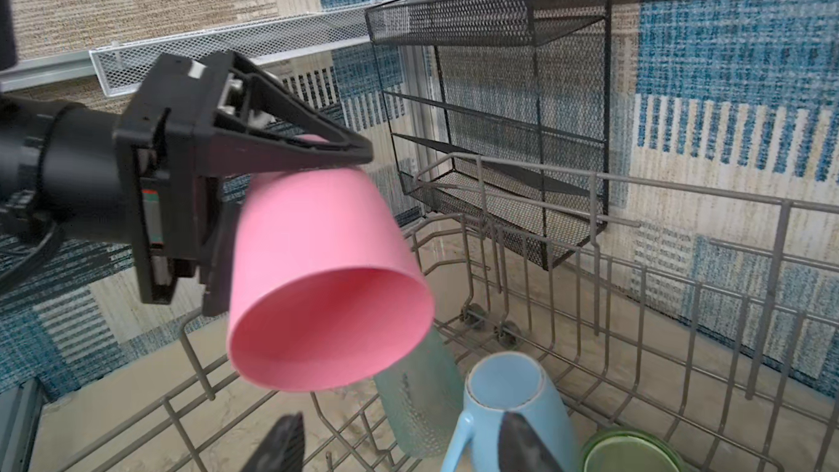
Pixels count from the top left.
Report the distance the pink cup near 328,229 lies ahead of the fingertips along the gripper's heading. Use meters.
Approximately 0.072 meters.

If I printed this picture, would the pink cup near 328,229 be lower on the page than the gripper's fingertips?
No.

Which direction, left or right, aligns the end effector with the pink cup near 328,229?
Left.

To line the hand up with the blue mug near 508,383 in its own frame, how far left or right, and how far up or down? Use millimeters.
80 millimeters to the right; 156 millimeters down.

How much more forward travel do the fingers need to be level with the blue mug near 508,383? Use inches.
Approximately 5.9 inches.

